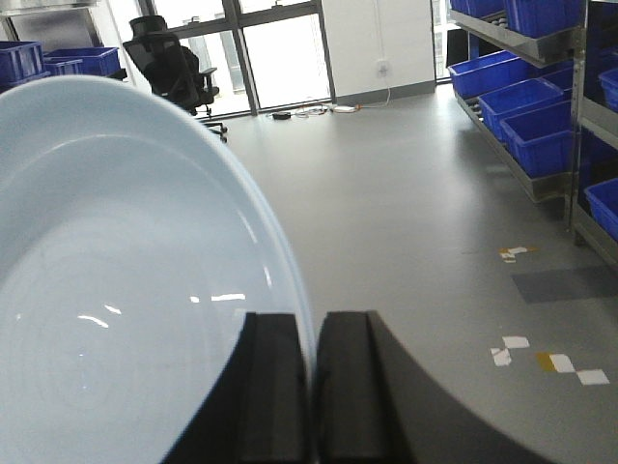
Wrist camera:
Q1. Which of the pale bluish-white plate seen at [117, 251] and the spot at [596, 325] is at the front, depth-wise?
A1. Looks like the pale bluish-white plate seen at [117, 251].

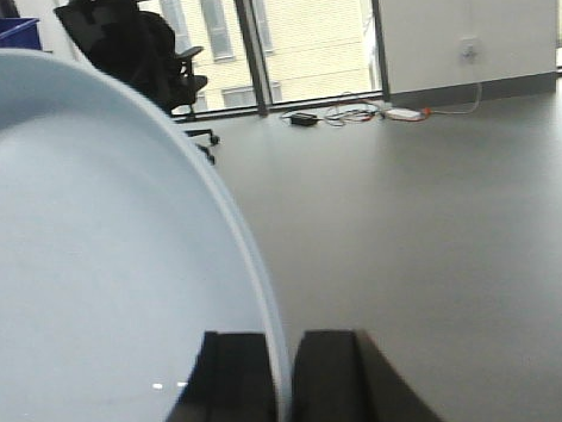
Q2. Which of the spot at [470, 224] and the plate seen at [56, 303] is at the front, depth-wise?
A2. Looks like the plate seen at [56, 303].

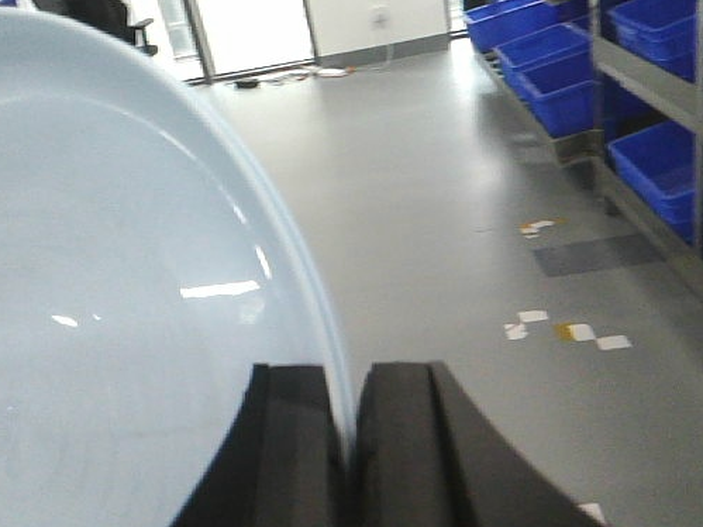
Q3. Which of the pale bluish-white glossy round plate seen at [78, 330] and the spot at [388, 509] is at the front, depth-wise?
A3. Looks like the spot at [388, 509].

